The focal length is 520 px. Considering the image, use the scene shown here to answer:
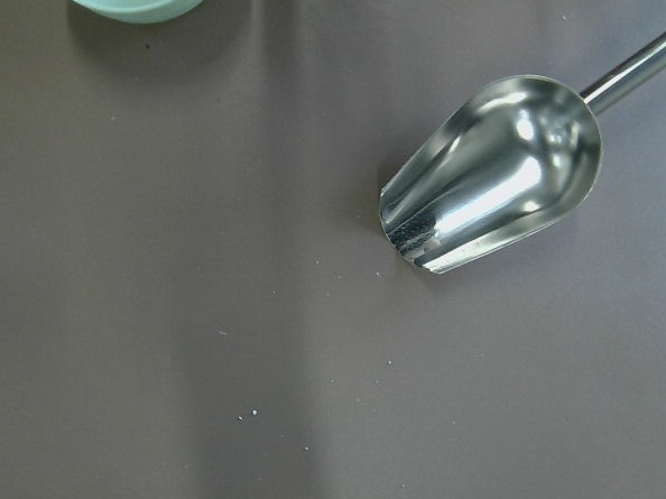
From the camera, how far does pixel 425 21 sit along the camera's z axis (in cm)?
37.0

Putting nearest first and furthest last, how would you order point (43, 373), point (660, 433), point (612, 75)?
point (612, 75) < point (660, 433) < point (43, 373)

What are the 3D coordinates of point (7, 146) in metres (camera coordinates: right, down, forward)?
(-0.238, -0.076, 0.383)

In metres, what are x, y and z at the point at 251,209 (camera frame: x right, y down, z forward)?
(-0.058, -0.029, 0.372)

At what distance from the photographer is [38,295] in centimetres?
37.8

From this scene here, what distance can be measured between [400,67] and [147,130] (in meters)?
0.188

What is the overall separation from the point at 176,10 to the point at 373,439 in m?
0.321

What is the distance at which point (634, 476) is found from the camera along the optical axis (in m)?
0.354

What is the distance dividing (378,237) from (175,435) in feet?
0.663

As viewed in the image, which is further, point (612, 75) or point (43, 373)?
point (43, 373)

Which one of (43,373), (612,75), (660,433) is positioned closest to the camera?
(612,75)

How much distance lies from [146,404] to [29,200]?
0.171 m

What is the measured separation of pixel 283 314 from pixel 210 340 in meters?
0.055

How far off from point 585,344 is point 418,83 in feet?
0.714

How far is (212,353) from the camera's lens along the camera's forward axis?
1.215 ft

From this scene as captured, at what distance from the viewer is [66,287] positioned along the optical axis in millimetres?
377

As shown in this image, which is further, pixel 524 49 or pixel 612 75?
pixel 524 49

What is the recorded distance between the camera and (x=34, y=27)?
1.262 ft

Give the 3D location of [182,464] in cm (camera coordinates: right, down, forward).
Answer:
(-10.7, 15.3, 36.9)

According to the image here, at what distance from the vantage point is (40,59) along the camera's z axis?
38.4cm

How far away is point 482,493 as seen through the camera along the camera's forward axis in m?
0.358

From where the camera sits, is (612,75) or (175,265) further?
(175,265)

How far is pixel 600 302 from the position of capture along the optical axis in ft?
1.174
